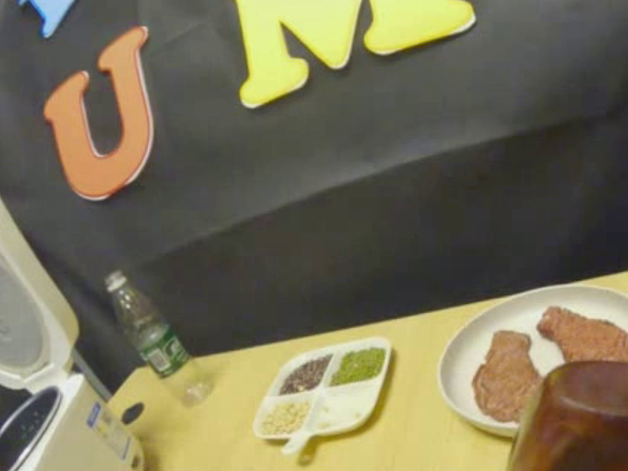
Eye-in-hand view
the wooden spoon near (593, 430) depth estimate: 5 cm
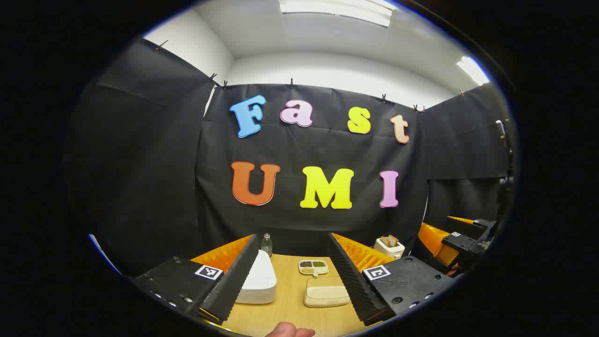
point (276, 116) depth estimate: 92 cm
